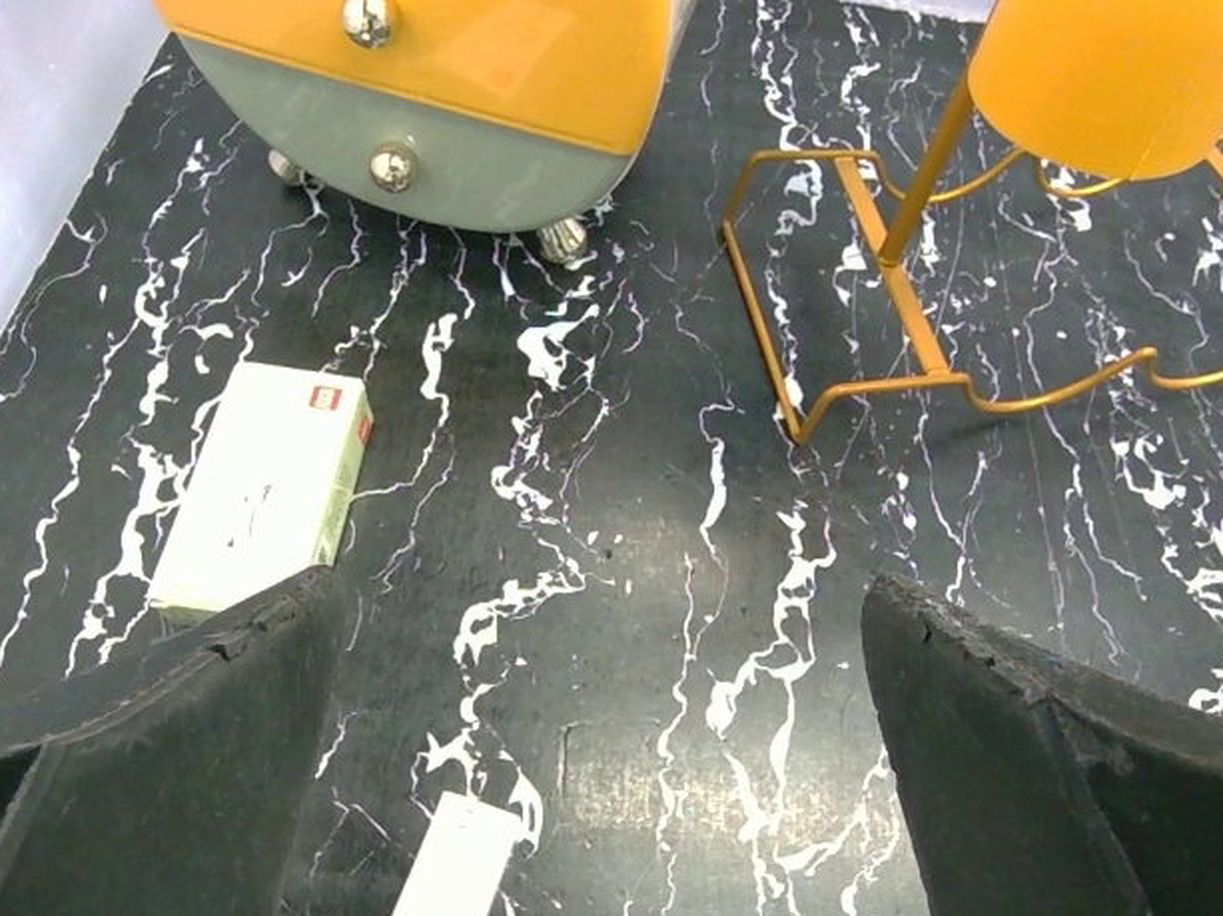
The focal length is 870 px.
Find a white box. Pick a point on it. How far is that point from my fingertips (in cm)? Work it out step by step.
Where the fingertips would meet: pixel (600, 590), depth ≈ 14.9 cm
White box: pixel (262, 513), depth ≈ 33.9 cm
Ahead = object depth - fingertip depth = 33.9 - 14.9 = 19.0 cm
Right of the fingertips ≈ -13.6 cm
Down from the fingertips ≈ -0.7 cm
Straight-line distance = √(ahead² + right² + down²) = √(19.0² + (-13.6)² + (-0.7)²) = 23.4 cm
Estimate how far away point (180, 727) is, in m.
0.093
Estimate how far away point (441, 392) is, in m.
0.417
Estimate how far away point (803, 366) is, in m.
0.446
